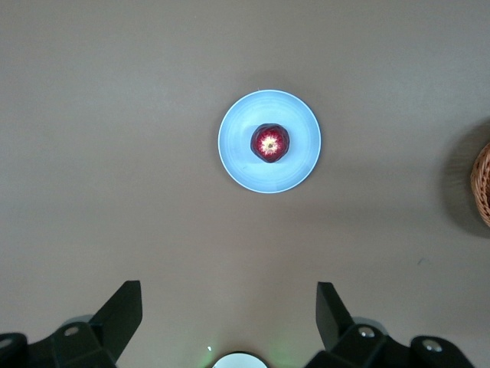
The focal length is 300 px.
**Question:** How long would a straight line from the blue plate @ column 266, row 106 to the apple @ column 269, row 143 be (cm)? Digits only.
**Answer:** 10.2

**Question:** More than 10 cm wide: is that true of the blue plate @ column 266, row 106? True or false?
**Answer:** True

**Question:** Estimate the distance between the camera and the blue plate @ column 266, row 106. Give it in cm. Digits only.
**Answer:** 58.1

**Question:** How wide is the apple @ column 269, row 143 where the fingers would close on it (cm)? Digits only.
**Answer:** 6.8

